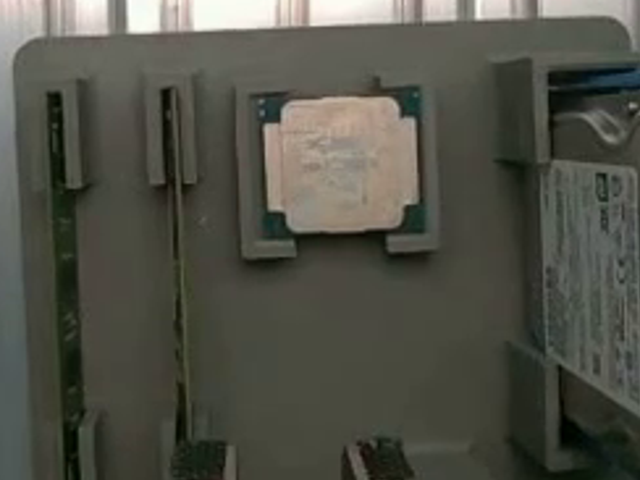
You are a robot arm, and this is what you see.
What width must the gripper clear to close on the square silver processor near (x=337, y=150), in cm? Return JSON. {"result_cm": 4.9}
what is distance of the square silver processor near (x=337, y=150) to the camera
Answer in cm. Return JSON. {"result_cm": 33.0}
